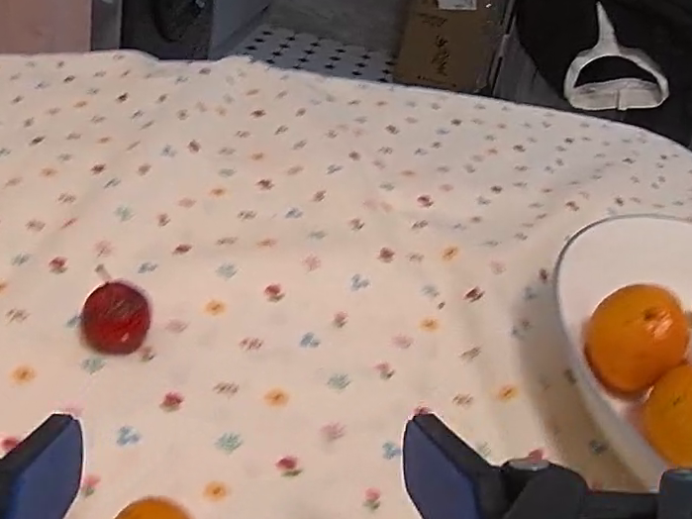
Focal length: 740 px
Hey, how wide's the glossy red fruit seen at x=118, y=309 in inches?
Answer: 1.0 inches
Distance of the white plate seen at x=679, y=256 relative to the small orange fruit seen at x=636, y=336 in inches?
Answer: 3.9 inches
